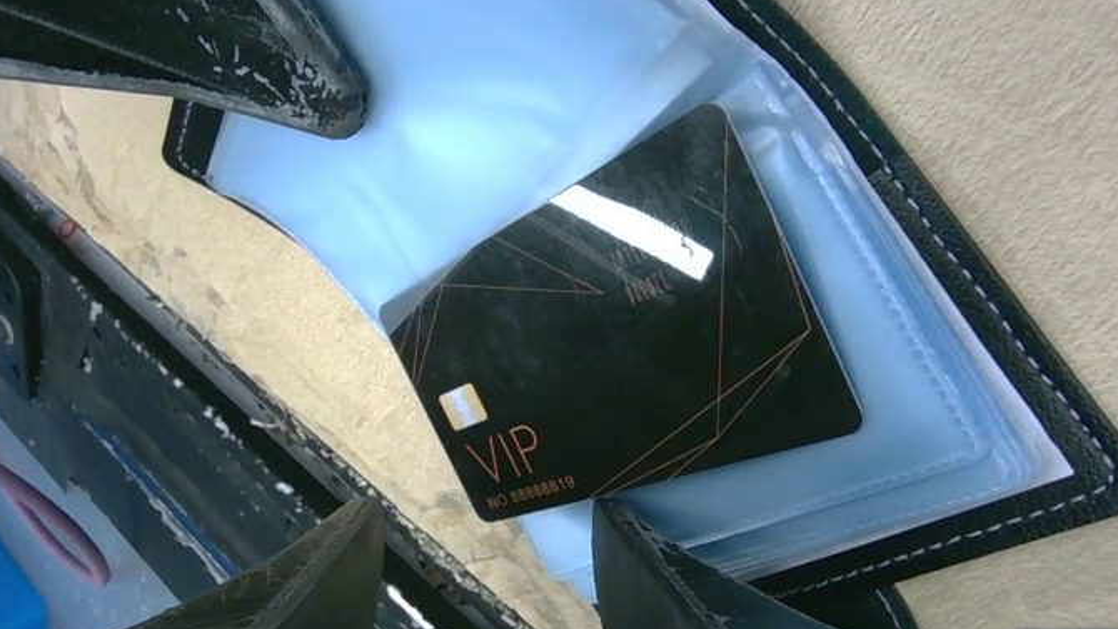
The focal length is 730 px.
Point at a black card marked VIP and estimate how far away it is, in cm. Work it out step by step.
Position in the image: (624, 332)
Endpoints: (547, 204), (675, 476)
Apparent size = √((675 − 547)² + (476 − 204)²) = 301 px
True size ≈ 5.4 cm
Distance from the camera = focal length × true size / apparent size = 730 × 5.4 / 301 = 13.1 cm
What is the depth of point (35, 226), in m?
0.288
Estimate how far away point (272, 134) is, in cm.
14.7
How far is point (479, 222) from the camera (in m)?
0.136
